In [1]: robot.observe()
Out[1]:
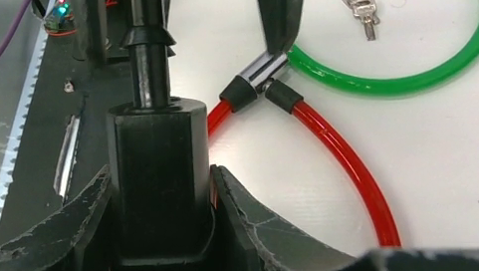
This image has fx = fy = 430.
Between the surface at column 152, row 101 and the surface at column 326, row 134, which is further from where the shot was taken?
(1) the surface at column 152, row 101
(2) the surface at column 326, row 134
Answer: (2) the surface at column 326, row 134
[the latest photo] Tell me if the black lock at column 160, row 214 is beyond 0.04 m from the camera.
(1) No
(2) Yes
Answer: (2) Yes
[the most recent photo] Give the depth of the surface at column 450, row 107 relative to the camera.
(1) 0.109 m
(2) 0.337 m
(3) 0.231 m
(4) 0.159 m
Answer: (2) 0.337 m
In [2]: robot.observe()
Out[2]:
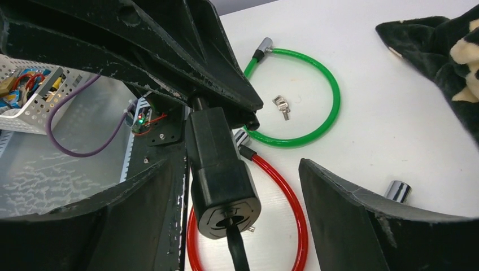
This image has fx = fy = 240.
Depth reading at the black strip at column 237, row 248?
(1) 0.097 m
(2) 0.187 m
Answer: (1) 0.097 m
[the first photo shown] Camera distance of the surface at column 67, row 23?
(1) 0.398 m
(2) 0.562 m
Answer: (1) 0.398 m
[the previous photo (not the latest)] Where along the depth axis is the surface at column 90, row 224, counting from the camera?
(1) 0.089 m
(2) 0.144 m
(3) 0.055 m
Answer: (1) 0.089 m
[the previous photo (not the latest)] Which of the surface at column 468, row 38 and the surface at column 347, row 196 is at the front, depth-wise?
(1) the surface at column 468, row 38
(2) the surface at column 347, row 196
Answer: (2) the surface at column 347, row 196
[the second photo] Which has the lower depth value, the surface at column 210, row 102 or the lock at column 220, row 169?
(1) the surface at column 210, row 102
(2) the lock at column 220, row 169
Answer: (2) the lock at column 220, row 169
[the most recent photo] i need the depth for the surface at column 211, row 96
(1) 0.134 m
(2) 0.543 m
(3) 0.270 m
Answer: (1) 0.134 m
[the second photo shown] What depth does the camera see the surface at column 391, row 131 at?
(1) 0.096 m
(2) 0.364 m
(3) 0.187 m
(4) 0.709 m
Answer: (2) 0.364 m
